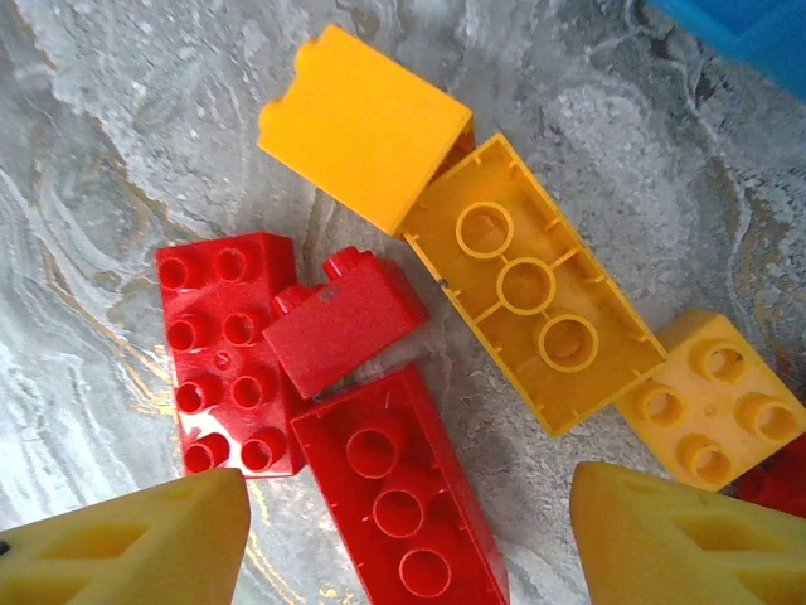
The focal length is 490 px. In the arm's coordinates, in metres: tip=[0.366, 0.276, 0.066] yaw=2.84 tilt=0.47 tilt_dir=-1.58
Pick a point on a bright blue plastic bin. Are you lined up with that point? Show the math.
Bright blue plastic bin: at (757, 32)
Spot straight below the gripper: (427, 443)
Offset right in the image ≈ 0.068 m
Offset up in the image ≈ 0.086 m
Image right, in the arm's axes = (cos(yaw), sin(yaw)) = (cos(2.84), sin(2.84)) = (-0.955, 0.297)
Image up, in the arm's axes = (-sin(yaw), cos(yaw)) = (-0.297, -0.955)
Move = offset right * image right + offset up * image up = 0.068 * (-0.955, 0.297) + 0.086 * (-0.297, -0.955) = (-0.090, -0.062) m
Goal = tip + move = (0.366, 0.276) + (-0.090, -0.062) = (0.276, 0.214) m
Distance to move = sqrt((-0.090)^2 + (-0.062)^2) = 0.109 m
Lined up (within 0.02 m)? 0.109 >= 0.02, so no
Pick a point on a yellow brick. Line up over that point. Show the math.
Yellow brick: at (714, 412)
Spot straight below the gripper: (427, 443)
Offset right in the image ≈ 0.065 m
Offset up in the image ≈ 0.010 m
Image right, in the arm's axes = (cos(yaw), sin(yaw)) = (cos(2.84), sin(2.84)) = (-0.955, 0.297)
Image up, in the arm's axes = (-sin(yaw), cos(yaw)) = (-0.297, -0.955)
Move = offset right * image right + offset up * image up = 0.065 * (-0.955, 0.297) + 0.010 * (-0.297, -0.955) = (-0.065, 0.010) m
Goal = tip + move = (0.366, 0.276) + (-0.065, 0.010) = (0.301, 0.286) m
Distance to move = sqrt((-0.065)^2 + 0.010^2) = 0.066 m
Already lined up (within 0.02 m)? 0.066 >= 0.02, so no
